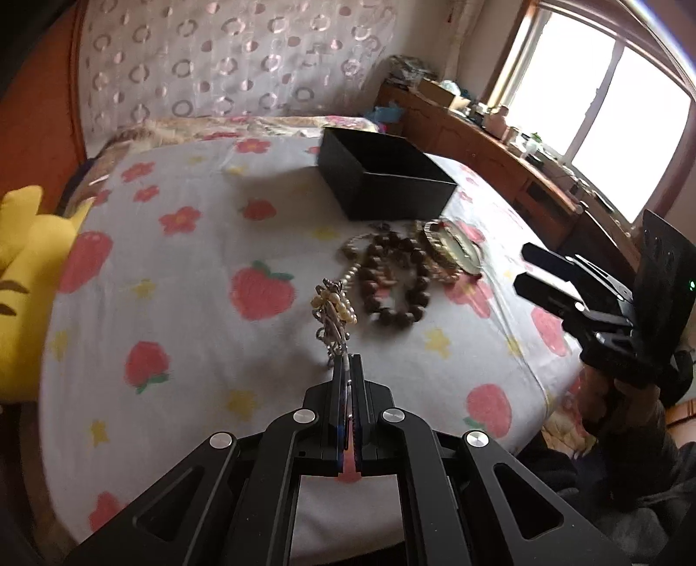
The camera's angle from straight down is 42°.
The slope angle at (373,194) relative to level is 89°.
